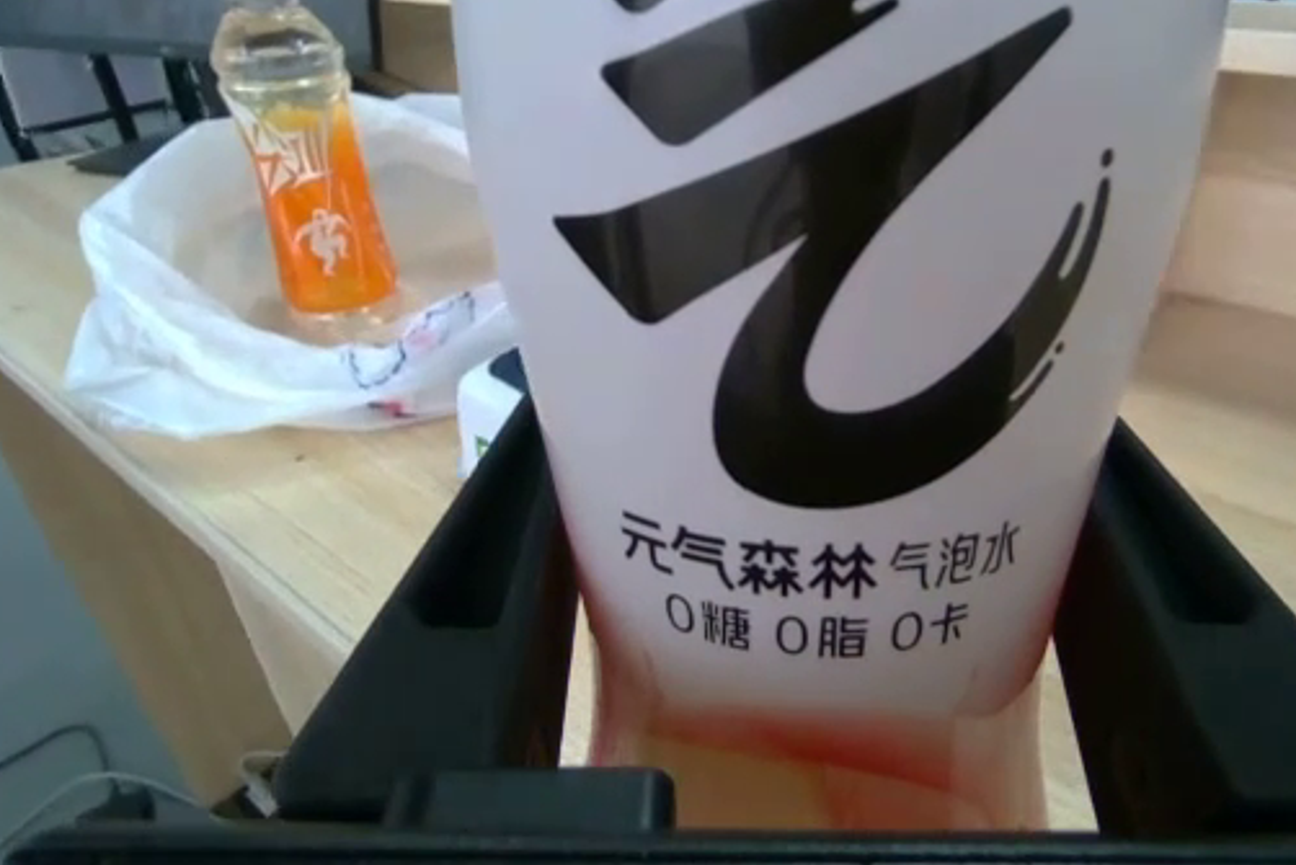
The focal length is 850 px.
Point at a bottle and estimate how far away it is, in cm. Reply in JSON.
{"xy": [277, 55], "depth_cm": 47.1}
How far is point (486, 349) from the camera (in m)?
0.454
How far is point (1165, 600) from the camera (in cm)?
8.2
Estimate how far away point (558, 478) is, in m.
0.088
